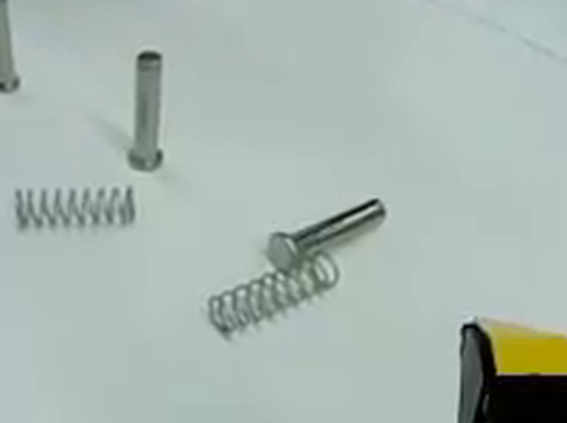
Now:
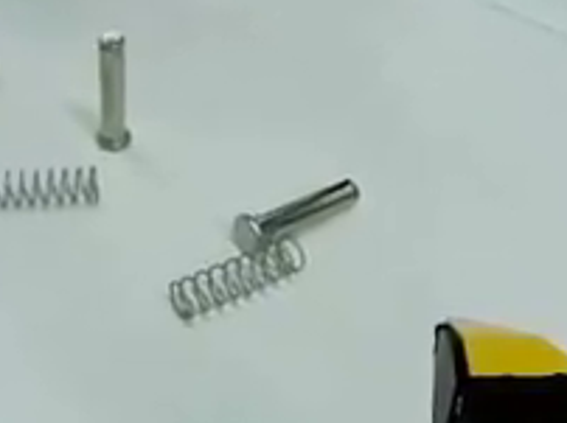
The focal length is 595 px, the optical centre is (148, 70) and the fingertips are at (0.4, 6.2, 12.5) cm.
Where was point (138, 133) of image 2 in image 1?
[169, 152]
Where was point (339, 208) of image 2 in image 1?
[367, 227]
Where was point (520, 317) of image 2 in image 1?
[543, 322]
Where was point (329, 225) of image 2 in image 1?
[358, 242]
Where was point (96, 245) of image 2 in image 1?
[130, 263]
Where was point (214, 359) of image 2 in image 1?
[241, 375]
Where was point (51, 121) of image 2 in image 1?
[83, 139]
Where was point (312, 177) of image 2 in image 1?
[340, 197]
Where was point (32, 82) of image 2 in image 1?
[60, 99]
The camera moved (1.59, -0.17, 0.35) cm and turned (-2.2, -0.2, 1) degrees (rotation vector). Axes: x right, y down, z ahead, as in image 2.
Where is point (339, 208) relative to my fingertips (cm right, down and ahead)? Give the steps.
Same point in image 1: (367, 227)
Lens distortion: too large to triangulate
Depth by eye ~ 25.1 cm
Right of the camera ~ 8.5 cm
Down from the camera ~ 6.2 cm
Offset = (right, down, depth) - fingertips = (8.5, 6.2, 25.1) - (0.4, 6.2, 12.5) = (8.1, 0.0, 12.6) cm
Is that point where the fingertips would close? no
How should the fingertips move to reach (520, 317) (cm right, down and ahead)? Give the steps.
Same point in image 1: (543, 322)
Lens distortion: too large to triangulate
Depth by eye ~ 19.4 cm
Right of the camera ~ 15.3 cm
Down from the camera ~ 10.2 cm
Offset = (right, down, depth) - fingertips = (15.3, 10.2, 19.4) - (0.4, 6.2, 12.5) = (14.9, 4.0, 6.9) cm
Is that point where the fingertips would close? no
